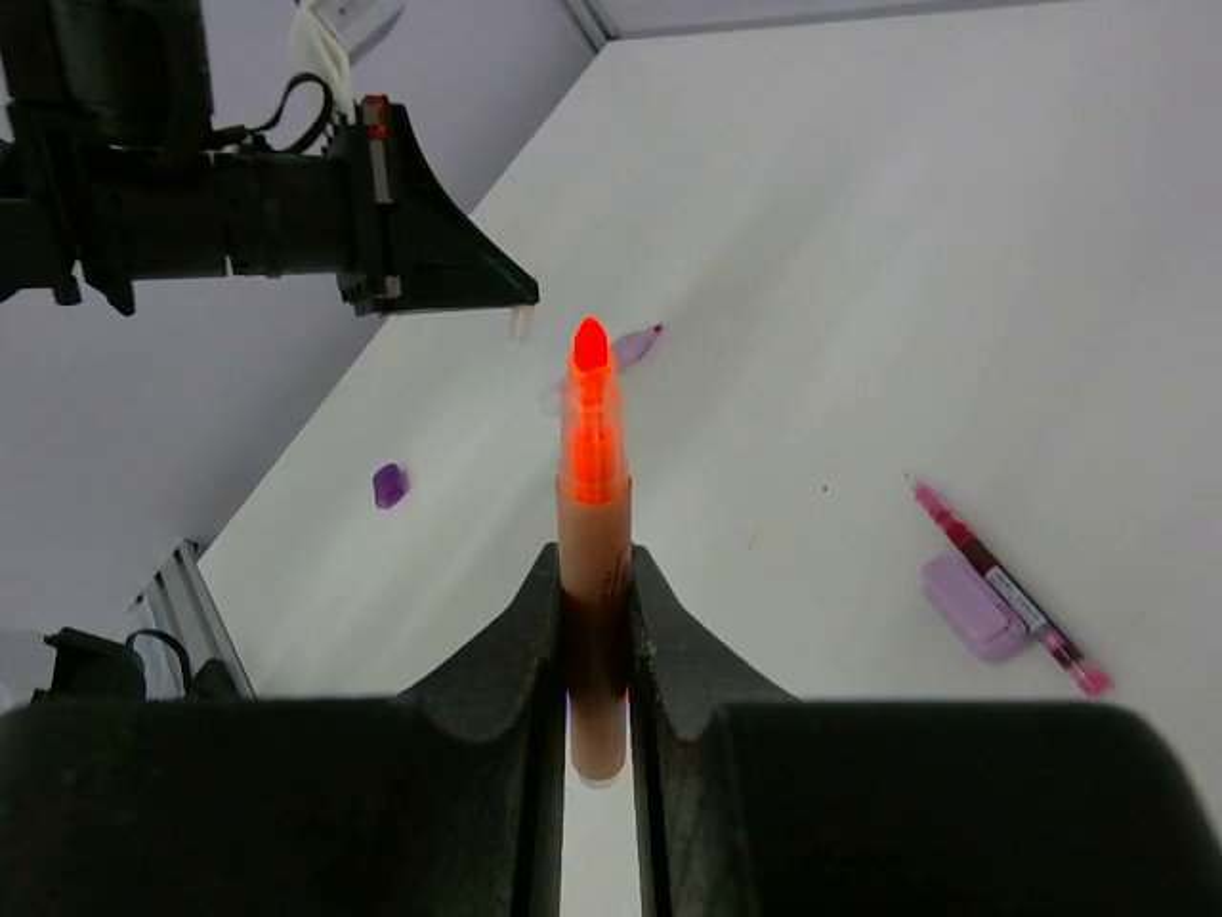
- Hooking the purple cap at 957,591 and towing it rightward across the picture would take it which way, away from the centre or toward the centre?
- Away from the centre
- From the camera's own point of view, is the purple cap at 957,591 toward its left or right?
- Right
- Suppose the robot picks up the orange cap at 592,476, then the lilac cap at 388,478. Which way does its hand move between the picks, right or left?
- Left
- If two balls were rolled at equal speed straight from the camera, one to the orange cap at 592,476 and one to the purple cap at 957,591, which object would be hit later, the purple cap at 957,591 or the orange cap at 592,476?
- The purple cap
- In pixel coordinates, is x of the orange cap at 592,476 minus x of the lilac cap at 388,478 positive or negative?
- Positive
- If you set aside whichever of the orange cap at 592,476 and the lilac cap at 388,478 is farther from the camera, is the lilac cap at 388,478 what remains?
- No
